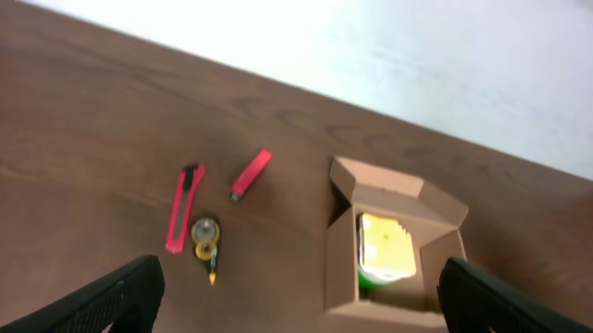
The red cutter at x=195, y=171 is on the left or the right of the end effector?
left

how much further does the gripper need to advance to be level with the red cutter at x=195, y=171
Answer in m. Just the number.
0.364

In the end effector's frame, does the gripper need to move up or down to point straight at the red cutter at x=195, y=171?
down

